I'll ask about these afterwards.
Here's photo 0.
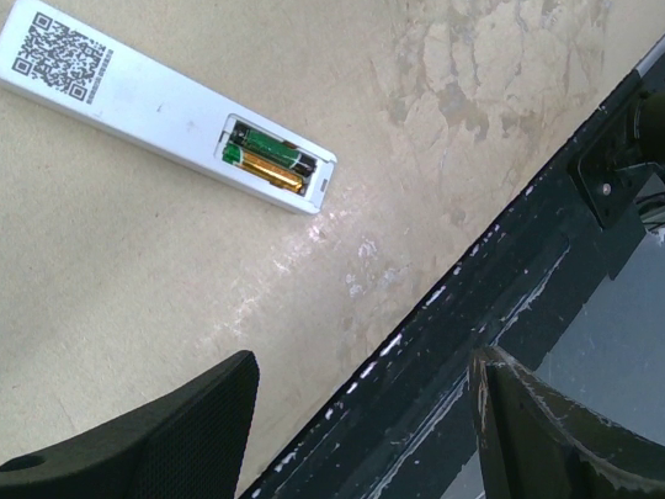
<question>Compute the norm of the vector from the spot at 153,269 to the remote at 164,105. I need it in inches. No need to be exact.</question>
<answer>Somewhere around 3in.</answer>
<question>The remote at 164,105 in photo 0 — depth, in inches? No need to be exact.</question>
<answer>Looks like 10in.</answer>
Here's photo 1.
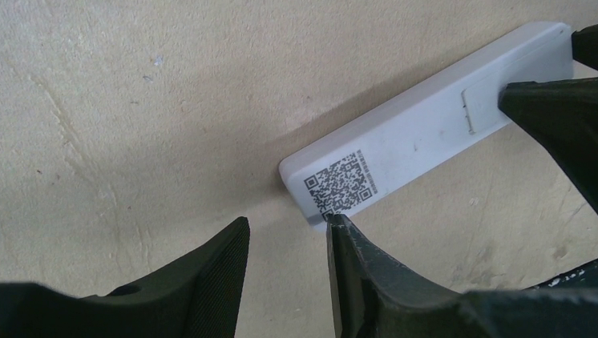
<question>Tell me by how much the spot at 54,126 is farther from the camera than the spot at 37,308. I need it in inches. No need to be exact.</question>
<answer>by 4in</answer>
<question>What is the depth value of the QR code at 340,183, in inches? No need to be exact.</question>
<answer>About 6in from the camera.</answer>
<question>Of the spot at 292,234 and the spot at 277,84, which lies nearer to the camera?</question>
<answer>The spot at 277,84.</answer>
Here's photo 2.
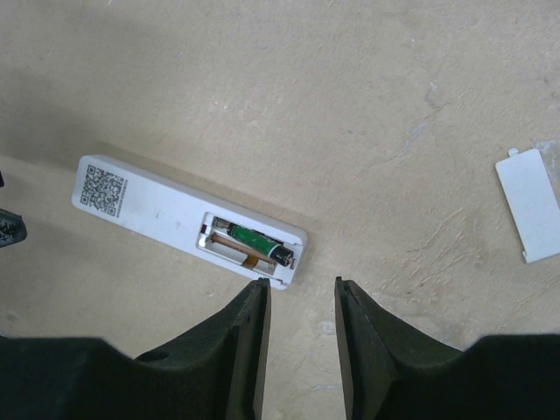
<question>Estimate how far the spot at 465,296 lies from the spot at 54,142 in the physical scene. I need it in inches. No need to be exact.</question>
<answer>They're about 11in apart.</answer>
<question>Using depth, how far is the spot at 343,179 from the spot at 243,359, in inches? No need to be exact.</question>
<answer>That's roughly 6in.</answer>
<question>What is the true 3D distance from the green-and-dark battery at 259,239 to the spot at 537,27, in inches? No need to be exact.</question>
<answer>Roughly 7in.</answer>
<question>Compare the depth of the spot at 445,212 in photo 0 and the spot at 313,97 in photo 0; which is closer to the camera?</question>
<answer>I'd say the spot at 313,97 in photo 0.</answer>
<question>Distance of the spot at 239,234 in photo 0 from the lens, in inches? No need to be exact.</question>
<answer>Close to 11in.</answer>
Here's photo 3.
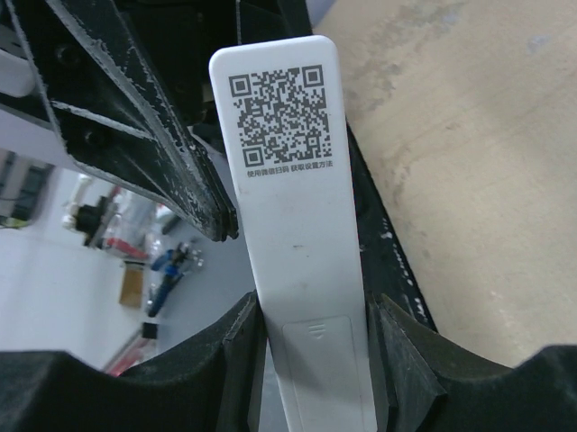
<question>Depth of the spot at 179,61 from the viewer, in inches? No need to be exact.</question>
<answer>Maybe 6in.</answer>
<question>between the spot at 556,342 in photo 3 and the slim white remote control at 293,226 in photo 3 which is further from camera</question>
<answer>The spot at 556,342 in photo 3 is the more distant one.</answer>
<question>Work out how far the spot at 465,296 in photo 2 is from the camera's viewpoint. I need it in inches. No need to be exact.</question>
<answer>Around 9in.</answer>
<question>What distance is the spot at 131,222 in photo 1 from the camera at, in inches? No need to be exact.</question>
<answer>I'd estimate 6in.</answer>
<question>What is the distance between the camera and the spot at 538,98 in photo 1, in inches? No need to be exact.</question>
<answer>5in from the camera.</answer>
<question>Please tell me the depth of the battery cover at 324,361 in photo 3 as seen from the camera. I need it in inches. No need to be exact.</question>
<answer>5in or so.</answer>
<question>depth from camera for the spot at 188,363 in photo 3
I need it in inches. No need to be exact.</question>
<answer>Roughly 3in.</answer>
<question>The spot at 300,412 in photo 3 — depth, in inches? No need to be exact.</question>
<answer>It's roughly 6in from the lens.</answer>
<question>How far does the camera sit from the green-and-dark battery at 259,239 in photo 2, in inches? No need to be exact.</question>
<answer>Estimated at 9in.</answer>
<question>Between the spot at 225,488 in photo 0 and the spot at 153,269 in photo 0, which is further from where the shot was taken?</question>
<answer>The spot at 153,269 in photo 0 sits farther back.</answer>
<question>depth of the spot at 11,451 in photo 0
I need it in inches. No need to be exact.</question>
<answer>Somewhere near 10in.</answer>
